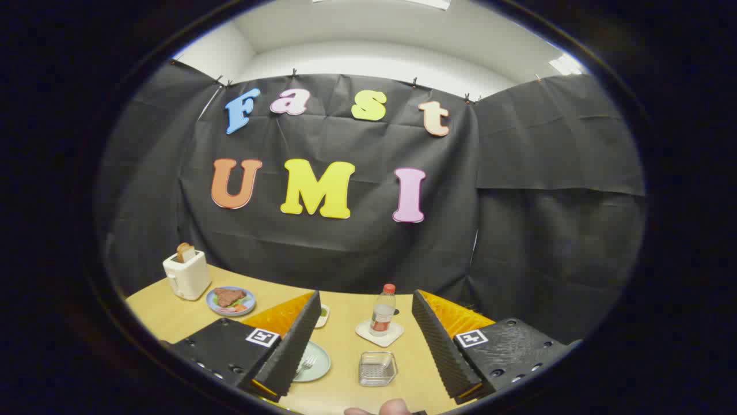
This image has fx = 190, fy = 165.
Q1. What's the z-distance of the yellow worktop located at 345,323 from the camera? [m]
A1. Estimated at 0.505 metres.

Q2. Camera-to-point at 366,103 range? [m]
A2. Its depth is about 0.823 metres.

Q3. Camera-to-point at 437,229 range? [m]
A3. The point at 437,229 sits about 0.899 metres away.

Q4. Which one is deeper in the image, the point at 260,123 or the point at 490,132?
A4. My answer is the point at 490,132.

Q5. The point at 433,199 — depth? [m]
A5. It's about 0.901 metres away.

